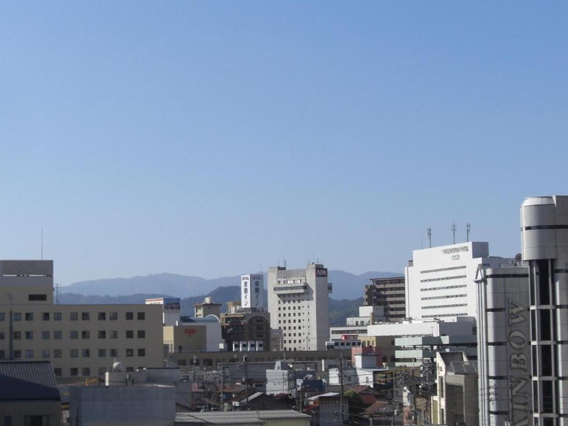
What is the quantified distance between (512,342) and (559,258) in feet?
22.5

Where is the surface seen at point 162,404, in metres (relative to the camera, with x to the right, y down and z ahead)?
(-7.07, 11.17, 63.21)

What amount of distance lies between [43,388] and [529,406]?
1293 inches

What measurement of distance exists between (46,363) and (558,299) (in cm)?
3480

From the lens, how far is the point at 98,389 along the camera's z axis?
2475 inches

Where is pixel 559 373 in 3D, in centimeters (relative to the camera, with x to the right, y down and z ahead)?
(1841, 1076, 7384)

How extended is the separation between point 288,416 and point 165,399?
8.23m

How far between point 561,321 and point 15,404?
36031mm

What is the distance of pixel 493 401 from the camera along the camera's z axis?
75773mm

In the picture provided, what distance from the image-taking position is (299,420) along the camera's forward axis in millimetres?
65873

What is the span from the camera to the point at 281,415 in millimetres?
67884

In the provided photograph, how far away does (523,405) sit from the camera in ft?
248

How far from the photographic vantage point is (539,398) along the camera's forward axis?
74.5 m

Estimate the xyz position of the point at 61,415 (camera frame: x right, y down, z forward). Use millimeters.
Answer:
(-14262, 12977, 69403)

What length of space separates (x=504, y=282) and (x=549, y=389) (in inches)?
312

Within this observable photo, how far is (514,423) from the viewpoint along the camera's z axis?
75.2m

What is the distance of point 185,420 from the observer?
64.0m

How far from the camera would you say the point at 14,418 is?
6691 centimetres
